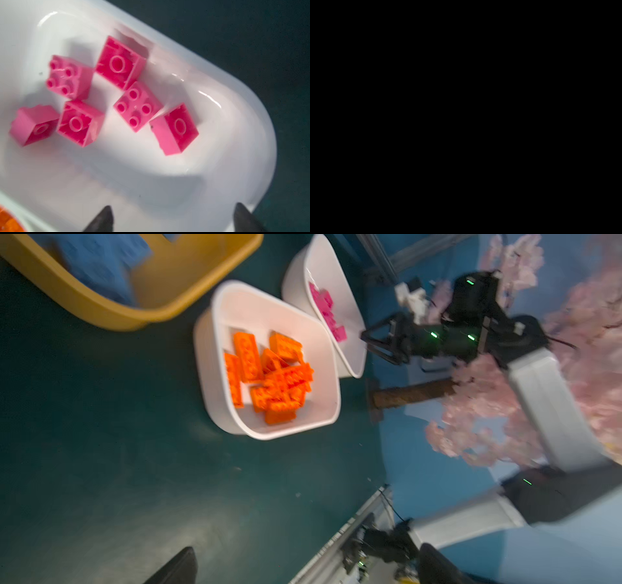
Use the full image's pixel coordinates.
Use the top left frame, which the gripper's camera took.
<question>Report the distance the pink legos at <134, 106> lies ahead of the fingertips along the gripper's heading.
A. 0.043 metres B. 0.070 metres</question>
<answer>B</answer>
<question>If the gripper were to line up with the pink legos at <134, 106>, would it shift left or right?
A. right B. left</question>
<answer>B</answer>
